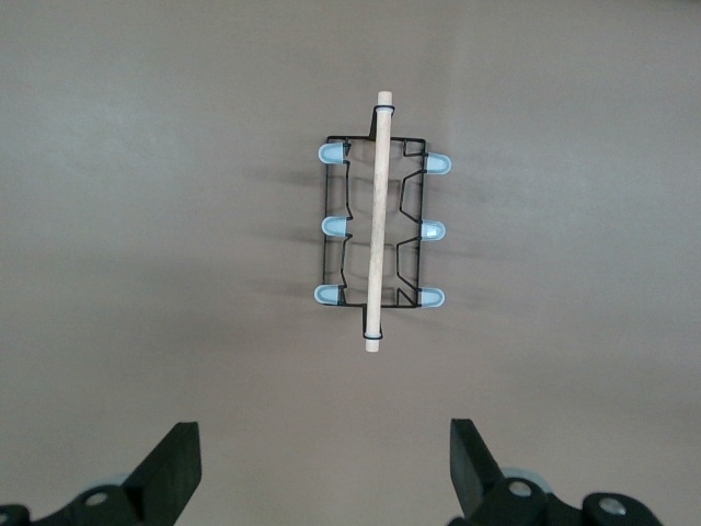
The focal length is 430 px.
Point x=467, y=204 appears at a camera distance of 56.7cm.
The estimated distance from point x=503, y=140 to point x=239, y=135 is 34.8cm.
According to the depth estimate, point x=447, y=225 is 57.1cm from the camera.
